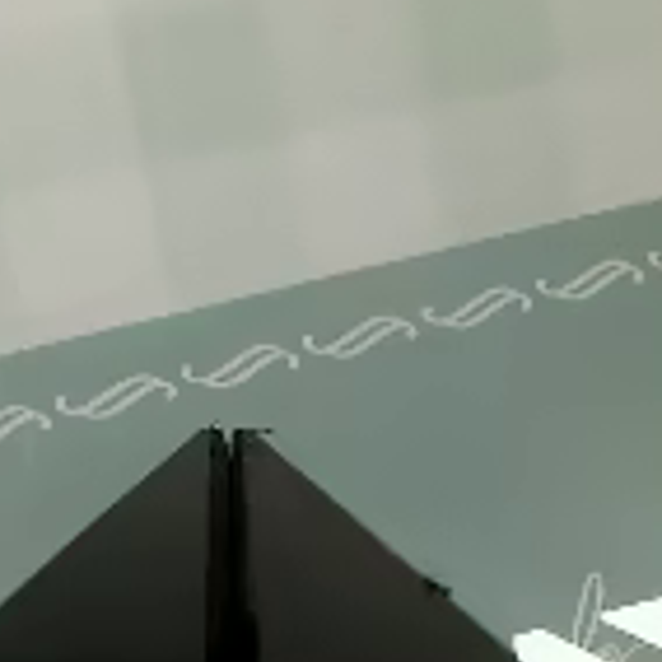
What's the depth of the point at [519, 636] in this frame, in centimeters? 35.2 centimeters
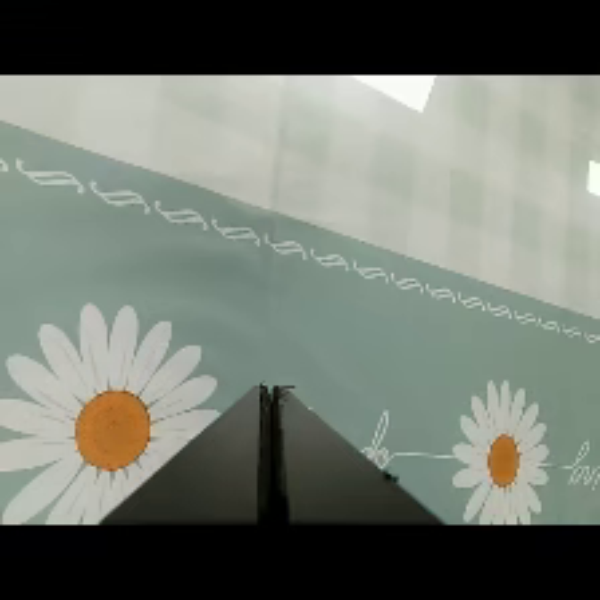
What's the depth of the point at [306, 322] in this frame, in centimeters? 38.6 centimeters
